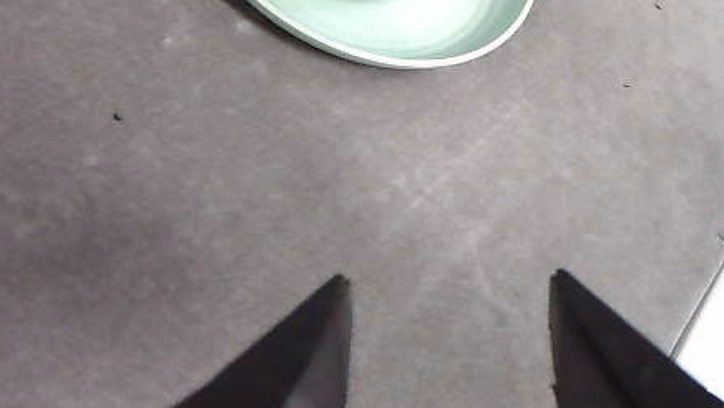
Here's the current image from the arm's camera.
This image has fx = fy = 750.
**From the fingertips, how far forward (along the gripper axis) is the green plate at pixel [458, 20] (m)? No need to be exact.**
Approximately 0.30 m.

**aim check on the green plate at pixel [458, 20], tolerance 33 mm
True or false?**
True

